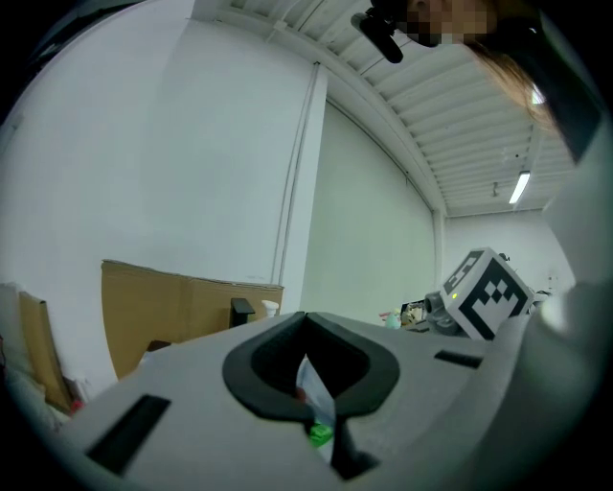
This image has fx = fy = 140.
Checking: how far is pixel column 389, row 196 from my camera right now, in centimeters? 147.2 centimeters
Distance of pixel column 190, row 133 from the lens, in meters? 0.366 meters
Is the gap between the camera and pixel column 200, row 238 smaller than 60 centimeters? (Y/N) Y
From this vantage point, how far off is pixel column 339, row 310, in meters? 0.953 meters
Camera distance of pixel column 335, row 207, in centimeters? 97.7 centimeters
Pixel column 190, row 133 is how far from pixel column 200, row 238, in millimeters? 398 millimeters
